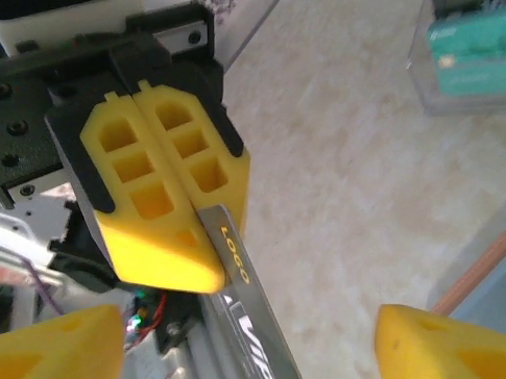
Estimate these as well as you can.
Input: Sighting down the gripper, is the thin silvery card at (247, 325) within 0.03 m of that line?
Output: Yes
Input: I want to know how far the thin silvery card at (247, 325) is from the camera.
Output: 0.116 m
